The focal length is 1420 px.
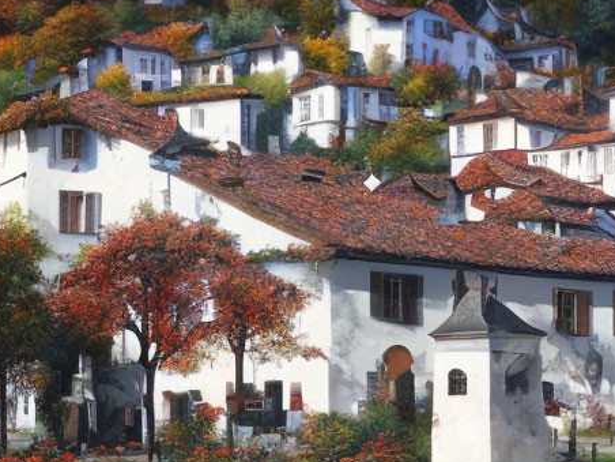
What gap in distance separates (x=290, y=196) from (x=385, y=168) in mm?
33473

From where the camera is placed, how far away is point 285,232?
3538cm

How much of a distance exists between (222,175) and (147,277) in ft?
20.8

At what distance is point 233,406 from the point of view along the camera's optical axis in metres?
33.4

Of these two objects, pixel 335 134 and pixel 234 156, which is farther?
pixel 335 134

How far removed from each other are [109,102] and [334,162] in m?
29.8

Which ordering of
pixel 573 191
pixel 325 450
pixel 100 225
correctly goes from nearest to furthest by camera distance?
pixel 325 450 < pixel 100 225 < pixel 573 191

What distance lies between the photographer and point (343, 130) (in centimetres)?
7963

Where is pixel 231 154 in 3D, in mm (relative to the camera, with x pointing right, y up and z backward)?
(-2384, 2407, -44781)

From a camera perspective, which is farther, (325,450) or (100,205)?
(100,205)

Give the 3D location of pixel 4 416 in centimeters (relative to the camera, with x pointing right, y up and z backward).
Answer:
(-686, -419, -3222)

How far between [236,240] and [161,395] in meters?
4.60

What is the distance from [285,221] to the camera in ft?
116

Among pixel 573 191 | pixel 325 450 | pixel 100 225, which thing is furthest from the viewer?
pixel 573 191

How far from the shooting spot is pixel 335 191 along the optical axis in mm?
40768

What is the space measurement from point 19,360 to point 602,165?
146 ft

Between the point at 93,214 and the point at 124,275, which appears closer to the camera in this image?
the point at 124,275

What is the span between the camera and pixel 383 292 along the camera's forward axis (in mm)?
35471

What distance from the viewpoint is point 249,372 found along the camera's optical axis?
3514 centimetres

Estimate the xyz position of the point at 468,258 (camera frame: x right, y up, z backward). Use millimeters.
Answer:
(4221, -712, -37102)

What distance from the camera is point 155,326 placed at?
33.3 m

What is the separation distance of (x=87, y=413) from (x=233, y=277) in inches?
278

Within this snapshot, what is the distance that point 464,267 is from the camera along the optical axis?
36792mm
